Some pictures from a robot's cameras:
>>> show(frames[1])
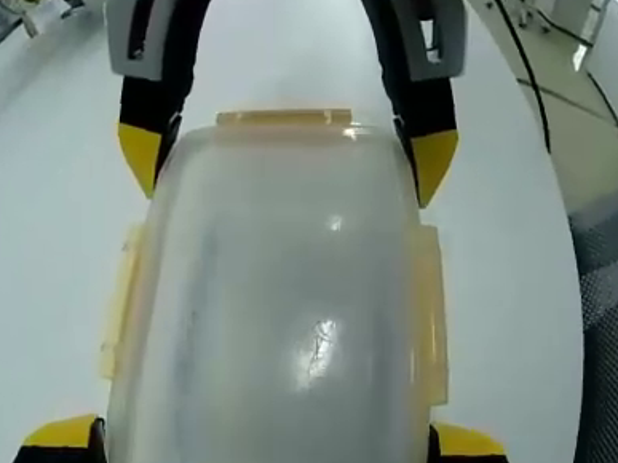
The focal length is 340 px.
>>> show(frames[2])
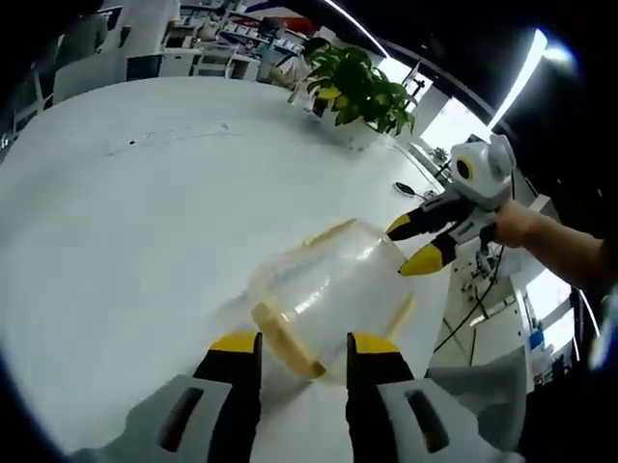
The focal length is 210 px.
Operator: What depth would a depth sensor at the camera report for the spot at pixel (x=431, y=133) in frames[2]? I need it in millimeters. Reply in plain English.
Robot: Depth: 3685 millimetres.
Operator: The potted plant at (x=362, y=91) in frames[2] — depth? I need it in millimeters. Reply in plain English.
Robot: I'd say 449 millimetres.
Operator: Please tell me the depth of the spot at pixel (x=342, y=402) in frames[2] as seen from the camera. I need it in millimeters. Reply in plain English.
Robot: About 160 millimetres.
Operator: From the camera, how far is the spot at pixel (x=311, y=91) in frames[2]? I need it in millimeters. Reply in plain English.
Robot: The depth is 608 millimetres.
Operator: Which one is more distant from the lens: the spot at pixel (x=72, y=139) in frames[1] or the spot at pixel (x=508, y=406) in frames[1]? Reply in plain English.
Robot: The spot at pixel (x=72, y=139) in frames[1] is deeper.
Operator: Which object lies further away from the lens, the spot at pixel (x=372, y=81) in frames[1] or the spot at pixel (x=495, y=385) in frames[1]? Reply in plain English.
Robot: My answer is the spot at pixel (x=372, y=81) in frames[1].
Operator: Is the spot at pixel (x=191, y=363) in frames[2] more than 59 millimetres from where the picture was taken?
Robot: Yes.
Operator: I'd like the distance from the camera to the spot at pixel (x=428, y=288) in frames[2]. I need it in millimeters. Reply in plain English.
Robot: I'd estimate 356 millimetres.
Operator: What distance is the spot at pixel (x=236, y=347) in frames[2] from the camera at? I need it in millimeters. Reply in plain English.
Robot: 82 millimetres or so.
